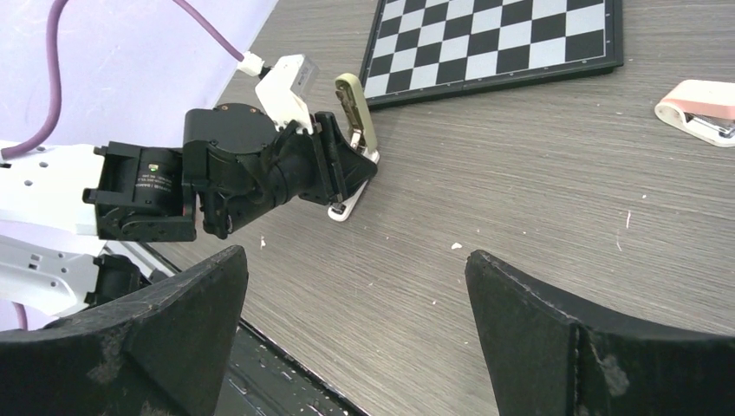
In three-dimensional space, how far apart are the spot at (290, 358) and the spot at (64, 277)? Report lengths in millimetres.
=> 266 millimetres
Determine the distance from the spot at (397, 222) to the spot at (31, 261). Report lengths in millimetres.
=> 392 millimetres
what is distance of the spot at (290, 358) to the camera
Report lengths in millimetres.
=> 442 millimetres
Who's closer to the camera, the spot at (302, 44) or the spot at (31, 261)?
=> the spot at (31, 261)
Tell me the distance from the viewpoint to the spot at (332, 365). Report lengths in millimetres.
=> 408 millimetres
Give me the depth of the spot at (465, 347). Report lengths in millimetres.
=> 349 millimetres
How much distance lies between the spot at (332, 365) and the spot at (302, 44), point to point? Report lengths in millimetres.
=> 549 millimetres
